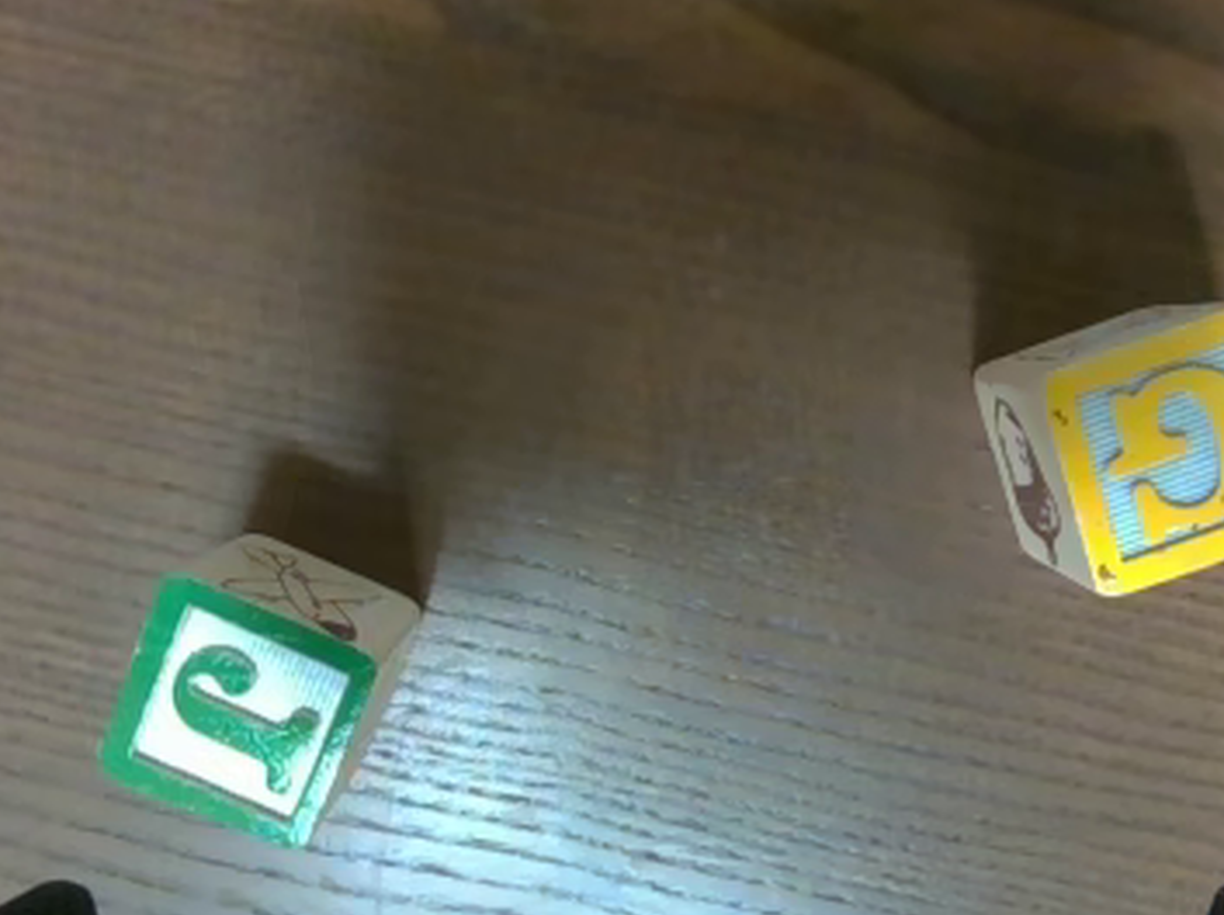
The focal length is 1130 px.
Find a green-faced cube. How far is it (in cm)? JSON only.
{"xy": [272, 642], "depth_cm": 14.4}
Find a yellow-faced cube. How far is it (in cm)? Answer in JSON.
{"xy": [1142, 410], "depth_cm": 13.8}
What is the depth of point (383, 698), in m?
0.164
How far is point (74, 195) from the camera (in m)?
0.164
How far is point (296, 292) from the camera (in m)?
0.166
